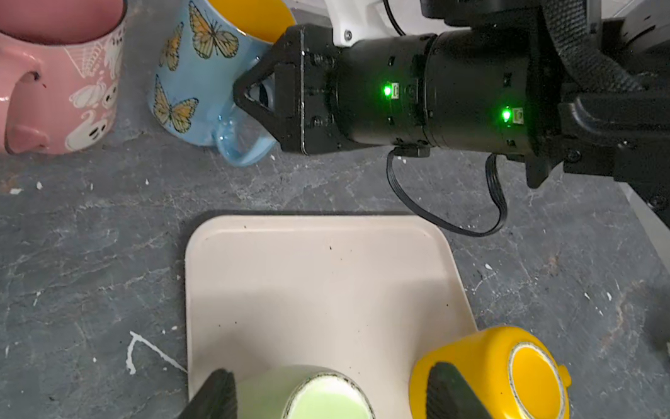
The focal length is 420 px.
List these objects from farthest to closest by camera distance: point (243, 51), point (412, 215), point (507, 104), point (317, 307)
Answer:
point (412, 215) → point (317, 307) → point (243, 51) → point (507, 104)

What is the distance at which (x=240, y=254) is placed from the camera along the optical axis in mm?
356

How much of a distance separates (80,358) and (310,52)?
0.233 m

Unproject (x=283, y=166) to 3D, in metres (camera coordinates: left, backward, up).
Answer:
(0.051, -0.419, 0.042)

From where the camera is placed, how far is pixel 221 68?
0.291 meters

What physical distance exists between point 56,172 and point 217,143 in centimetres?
12.0

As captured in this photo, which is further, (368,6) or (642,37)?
(368,6)

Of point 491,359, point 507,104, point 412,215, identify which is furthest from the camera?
point 412,215

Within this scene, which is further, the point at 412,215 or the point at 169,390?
the point at 412,215

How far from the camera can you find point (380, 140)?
233 mm

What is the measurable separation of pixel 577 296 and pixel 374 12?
0.460m

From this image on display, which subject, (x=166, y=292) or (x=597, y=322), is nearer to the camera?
(x=166, y=292)

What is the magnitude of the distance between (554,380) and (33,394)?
34.5 cm

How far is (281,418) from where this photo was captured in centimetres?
22.1

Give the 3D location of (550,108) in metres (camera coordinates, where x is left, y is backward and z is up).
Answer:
(-0.091, -0.174, 0.040)

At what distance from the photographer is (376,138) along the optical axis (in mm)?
232

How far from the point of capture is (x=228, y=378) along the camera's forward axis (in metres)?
0.096

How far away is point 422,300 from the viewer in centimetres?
42.5

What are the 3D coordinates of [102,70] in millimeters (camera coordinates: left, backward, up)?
(154, -271, 87)

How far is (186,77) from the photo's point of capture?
0.992ft

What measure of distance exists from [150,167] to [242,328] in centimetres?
14.6

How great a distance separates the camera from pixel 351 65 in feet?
0.726

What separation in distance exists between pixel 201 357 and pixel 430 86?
237 millimetres
